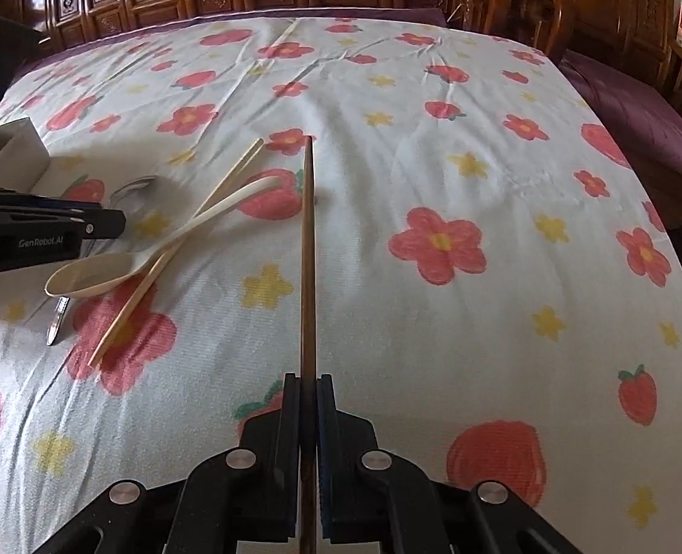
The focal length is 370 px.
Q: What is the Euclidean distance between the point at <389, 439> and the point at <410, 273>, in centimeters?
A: Roughly 8.4 centimeters in a straight line.
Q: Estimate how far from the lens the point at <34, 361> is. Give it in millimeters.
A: Roughly 151 millimeters.
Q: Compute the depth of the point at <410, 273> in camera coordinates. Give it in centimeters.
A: About 18.9 centimeters.
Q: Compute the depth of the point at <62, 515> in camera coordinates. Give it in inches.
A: 4.2 inches, roughly.
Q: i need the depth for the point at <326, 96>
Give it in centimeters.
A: Its depth is about 30.4 centimeters.
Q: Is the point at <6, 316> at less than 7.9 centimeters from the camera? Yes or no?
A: No
